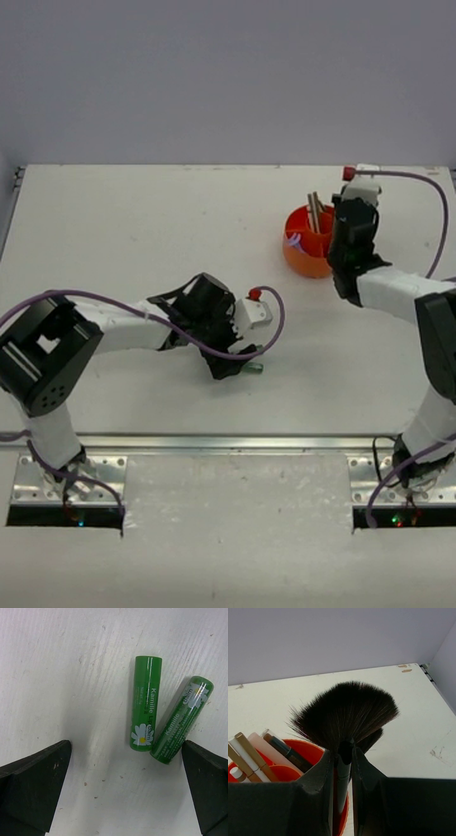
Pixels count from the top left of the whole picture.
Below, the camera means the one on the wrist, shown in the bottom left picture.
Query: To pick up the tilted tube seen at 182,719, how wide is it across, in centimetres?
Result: roughly 1.7 cm
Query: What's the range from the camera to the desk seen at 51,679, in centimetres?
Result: roughly 13.9 cm
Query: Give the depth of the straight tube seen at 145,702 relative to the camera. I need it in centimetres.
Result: roughly 12.9 cm
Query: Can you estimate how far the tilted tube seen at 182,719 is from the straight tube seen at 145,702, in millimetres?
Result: roughly 30 mm
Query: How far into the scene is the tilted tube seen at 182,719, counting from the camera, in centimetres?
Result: roughly 13.2 cm
